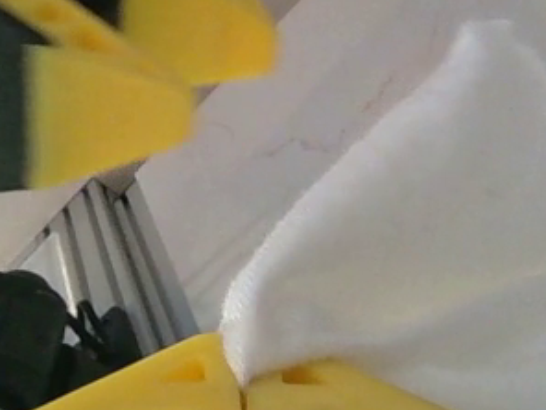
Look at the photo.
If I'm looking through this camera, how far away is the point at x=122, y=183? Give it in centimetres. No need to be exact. About 74cm
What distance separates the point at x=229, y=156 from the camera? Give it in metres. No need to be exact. About 0.61m
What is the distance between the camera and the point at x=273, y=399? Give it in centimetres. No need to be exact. About 8cm
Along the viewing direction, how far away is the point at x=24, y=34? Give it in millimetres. About 149mm
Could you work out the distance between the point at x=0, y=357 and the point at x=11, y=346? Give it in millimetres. About 9mm
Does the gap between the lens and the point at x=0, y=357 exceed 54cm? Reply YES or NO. NO
